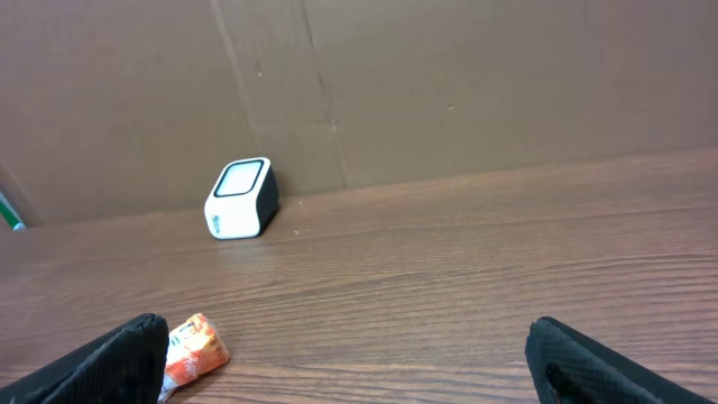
(1) Lateral offset, tool tip to the orange packet near 198,354?
Solution: Should be 13.8 cm left.
(2) Camera frame question: should the TCP go up or down to point at the orange packet near 198,354?
Solution: Down, in the image.
(3) Give the along-axis distance from the fingertip plane to the orange packet near 198,354.
Solution: Looks like 15.7 cm.
